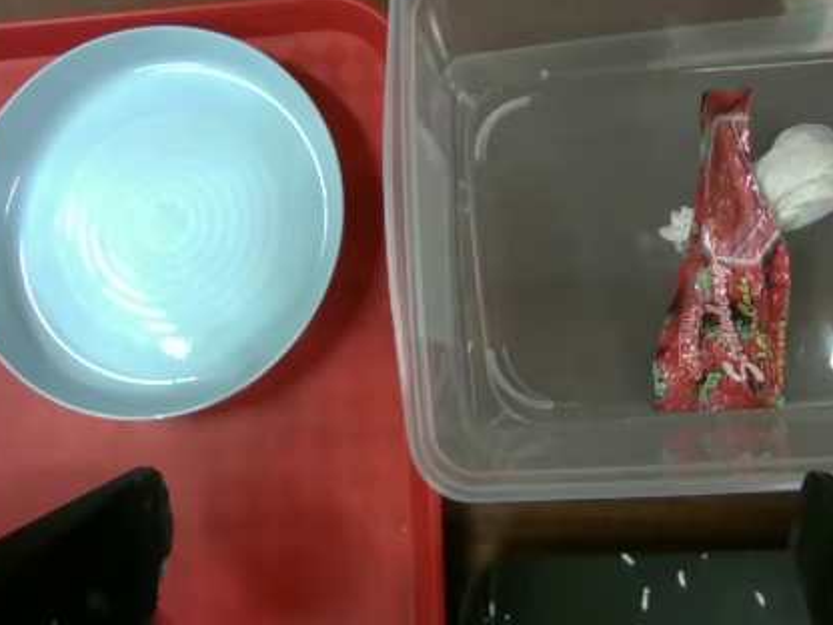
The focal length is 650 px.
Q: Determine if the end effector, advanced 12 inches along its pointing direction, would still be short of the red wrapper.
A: no
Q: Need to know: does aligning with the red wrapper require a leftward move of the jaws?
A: no
